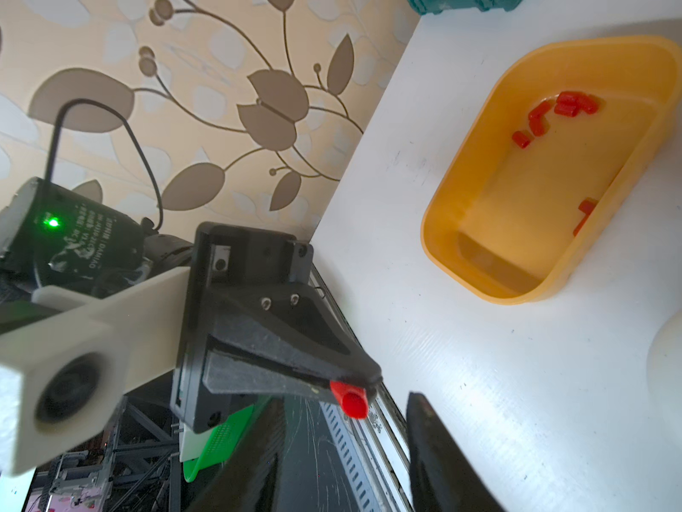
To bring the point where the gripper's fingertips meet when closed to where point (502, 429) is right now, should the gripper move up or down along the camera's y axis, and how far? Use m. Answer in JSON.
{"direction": "down", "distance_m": 0.123}

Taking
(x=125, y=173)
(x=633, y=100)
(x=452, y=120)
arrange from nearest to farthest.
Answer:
(x=633, y=100) → (x=452, y=120) → (x=125, y=173)

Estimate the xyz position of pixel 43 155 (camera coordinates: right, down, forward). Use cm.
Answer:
(-52.5, -16.4, 50.0)

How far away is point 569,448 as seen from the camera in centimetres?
26.3

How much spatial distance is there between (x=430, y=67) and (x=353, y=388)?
1.876ft

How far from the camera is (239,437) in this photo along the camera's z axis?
77.2 cm

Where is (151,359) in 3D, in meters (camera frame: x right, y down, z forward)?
(-0.092, 0.047, 0.139)

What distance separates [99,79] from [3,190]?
25.4cm

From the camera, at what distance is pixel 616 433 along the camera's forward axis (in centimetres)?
24.2

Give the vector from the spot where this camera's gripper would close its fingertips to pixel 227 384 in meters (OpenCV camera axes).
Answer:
(-0.055, 0.008, 0.041)

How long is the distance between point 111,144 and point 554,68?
69.8 cm

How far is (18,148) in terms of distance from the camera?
0.482 m

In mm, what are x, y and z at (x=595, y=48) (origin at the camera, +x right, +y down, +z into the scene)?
(242, -184, 268)

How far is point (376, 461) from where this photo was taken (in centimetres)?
41.8

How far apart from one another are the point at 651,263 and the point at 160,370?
37.7 cm

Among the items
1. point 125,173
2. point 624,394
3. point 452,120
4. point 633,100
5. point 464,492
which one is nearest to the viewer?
point 464,492

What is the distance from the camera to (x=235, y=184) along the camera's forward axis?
657 mm

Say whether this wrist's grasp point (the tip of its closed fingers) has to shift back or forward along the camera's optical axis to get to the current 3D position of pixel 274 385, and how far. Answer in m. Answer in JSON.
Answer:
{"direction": "forward", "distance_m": 0.031}

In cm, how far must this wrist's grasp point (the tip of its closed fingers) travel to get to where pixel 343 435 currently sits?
44.9

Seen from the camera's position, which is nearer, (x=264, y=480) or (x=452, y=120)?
(x=264, y=480)

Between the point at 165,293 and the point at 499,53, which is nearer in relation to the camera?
the point at 165,293

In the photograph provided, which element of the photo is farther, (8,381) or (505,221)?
(505,221)

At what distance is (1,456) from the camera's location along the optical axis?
0.078m

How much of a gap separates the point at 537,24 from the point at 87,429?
1.834ft

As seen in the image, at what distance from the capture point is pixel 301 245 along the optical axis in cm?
19.5

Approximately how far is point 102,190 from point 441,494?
0.715 metres

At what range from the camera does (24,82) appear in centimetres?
44.7
